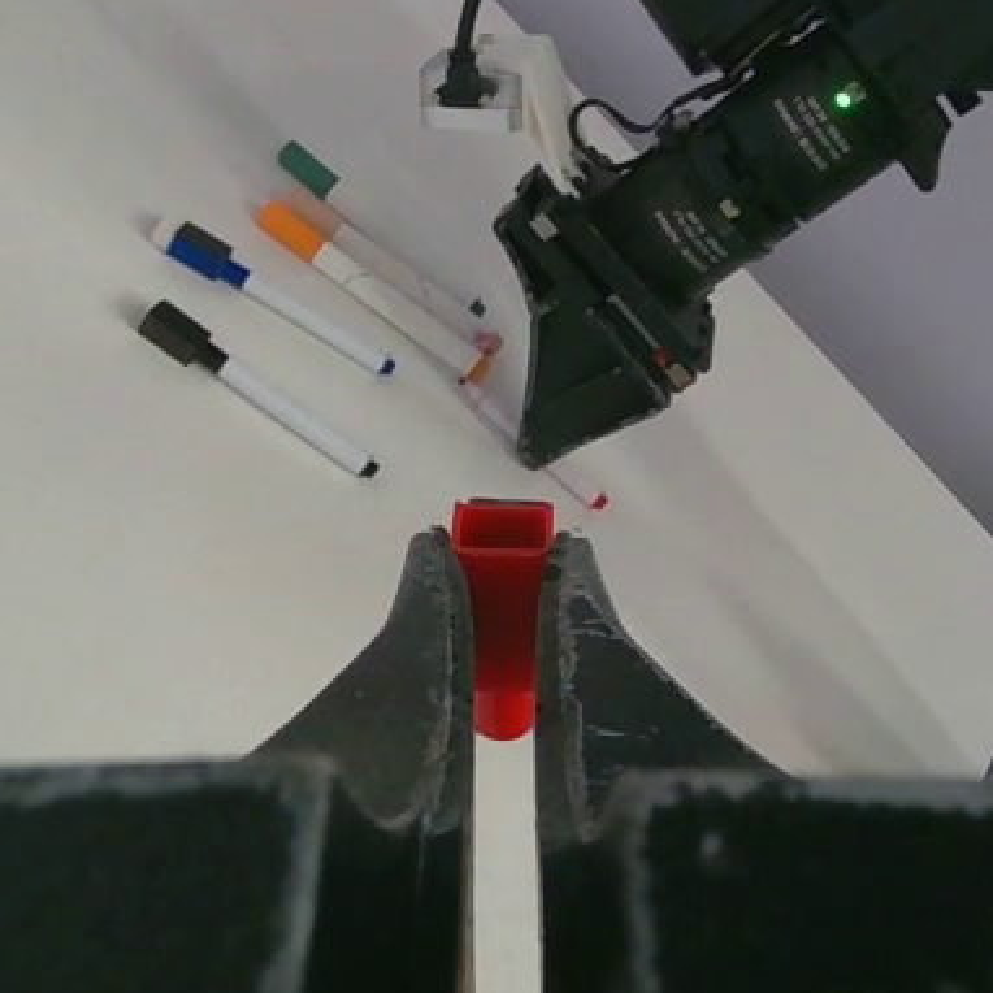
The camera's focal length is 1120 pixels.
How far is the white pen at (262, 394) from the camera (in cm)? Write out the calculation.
Actual size ≈ 10.3 cm
Edge pixels: (149, 314), (373, 474)
Size in pixels = √((373 − 149)² + (474 − 314)²) = 275 px
Depth = focal length × actual size / size in pixels = 1120 × 10.3 / 275 = 41.9 cm
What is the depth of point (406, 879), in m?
0.048
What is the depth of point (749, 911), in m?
0.032
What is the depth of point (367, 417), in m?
0.461
